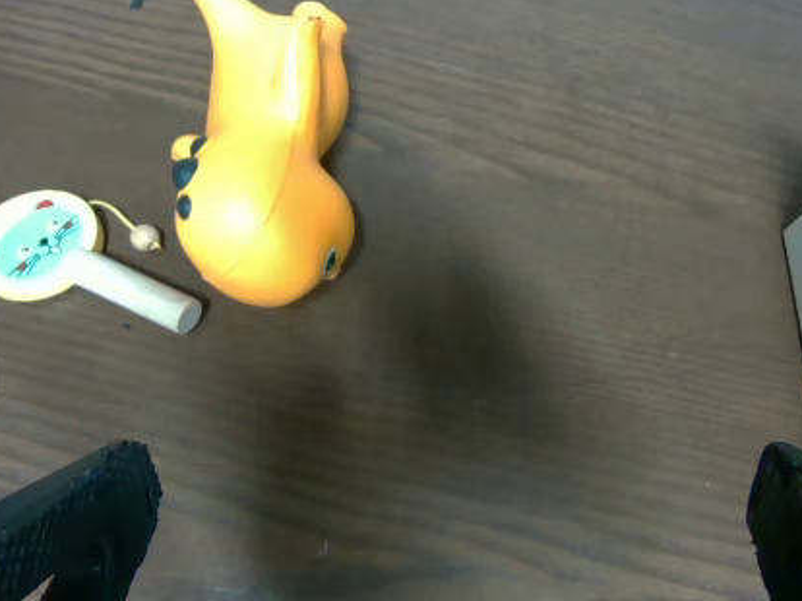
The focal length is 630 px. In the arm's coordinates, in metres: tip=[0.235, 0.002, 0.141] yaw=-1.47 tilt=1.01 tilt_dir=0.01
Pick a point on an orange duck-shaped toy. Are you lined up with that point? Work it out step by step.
Orange duck-shaped toy: at (266, 214)
Going straight down, the gripper lands at: (375, 565)
Offset right in the image ≈ -0.049 m
Offset up in the image ≈ 0.104 m
Image right, in the arm's axes = (cos(yaw), sin(yaw)) = (cos(-1.47), sin(-1.47)) = (0.101, -0.995)
Image up, in the arm's axes = (-sin(yaw), cos(yaw)) = (0.995, 0.101)
Move = offset right × image right + offset up × image up = -0.049 × (0.101, -0.995) + 0.104 × (0.995, 0.101) = (0.099, 0.059) m
Target = tip + move = (0.235, 0.002) + (0.099, 0.059) = (0.334, 0.061) m
Distance to move = √(0.099² + 0.059²) = 0.115 m
Lined up (within 0.02 m)? 0.115 ≥ 0.02, so no
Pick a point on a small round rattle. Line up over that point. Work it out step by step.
Small round rattle: at (37, 239)
Going straight down, the gripper lands at: (375, 565)
Offset right in the image ≈ -0.149 m
Offset up in the image ≈ 0.118 m
Image right, in the arm's axes = (cos(yaw), sin(yaw)) = (cos(-1.47), sin(-1.47)) = (0.101, -0.995)
Image up, in the arm's axes = (-sin(yaw), cos(yaw)) = (0.995, 0.101)
Move = offset right × image right + offset up × image up = -0.149 × (0.101, -0.995) + 0.118 × (0.995, 0.101) = (0.102, 0.160) m
Target = tip + move = (0.235, 0.002) + (0.102, 0.160) = (0.337, 0.162) m
Distance to move = √(0.102² + 0.160²) = 0.190 m
Lined up already (within 0.02 m)? 0.190 ≥ 0.02, so no
